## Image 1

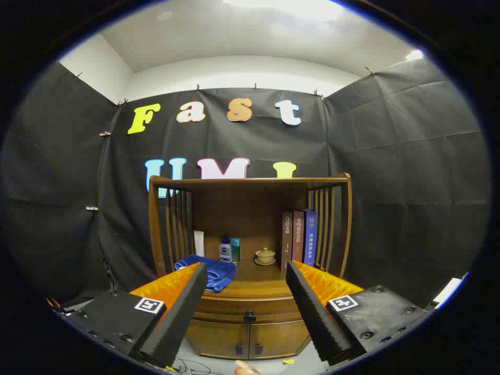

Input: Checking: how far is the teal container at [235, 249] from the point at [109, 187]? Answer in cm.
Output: 112.0
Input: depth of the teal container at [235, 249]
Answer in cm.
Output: 65.2
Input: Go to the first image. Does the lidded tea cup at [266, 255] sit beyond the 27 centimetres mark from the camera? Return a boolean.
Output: true
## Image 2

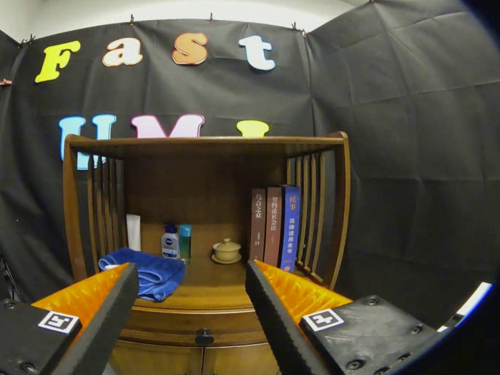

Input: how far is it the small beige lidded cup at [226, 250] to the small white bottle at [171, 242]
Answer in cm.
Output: 17.0
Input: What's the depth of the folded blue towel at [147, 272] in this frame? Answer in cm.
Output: 44.9
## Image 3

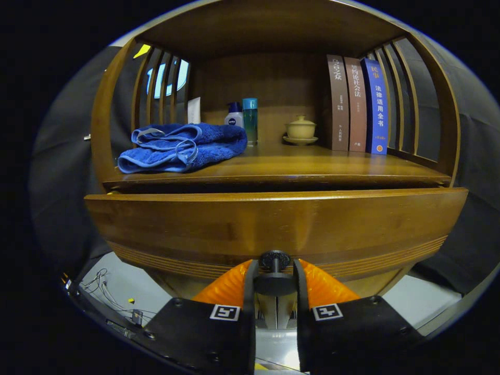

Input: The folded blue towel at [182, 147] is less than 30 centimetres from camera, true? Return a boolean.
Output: true
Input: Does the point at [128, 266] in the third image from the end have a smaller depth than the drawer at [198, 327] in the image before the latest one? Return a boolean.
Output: false
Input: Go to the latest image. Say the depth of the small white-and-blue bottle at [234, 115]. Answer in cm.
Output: 40.5
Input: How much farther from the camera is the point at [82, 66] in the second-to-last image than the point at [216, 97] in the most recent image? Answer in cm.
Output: 42.3
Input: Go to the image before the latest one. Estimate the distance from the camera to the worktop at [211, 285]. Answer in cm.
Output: 52.3
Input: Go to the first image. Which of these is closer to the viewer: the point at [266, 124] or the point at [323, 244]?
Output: point at [323, 244]
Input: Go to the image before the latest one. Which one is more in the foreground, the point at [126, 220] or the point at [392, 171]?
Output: point at [126, 220]
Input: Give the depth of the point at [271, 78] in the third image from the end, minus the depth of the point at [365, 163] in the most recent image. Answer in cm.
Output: 117.8
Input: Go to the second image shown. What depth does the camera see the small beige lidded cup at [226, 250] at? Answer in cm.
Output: 65.6
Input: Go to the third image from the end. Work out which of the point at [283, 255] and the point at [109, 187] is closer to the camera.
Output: point at [283, 255]
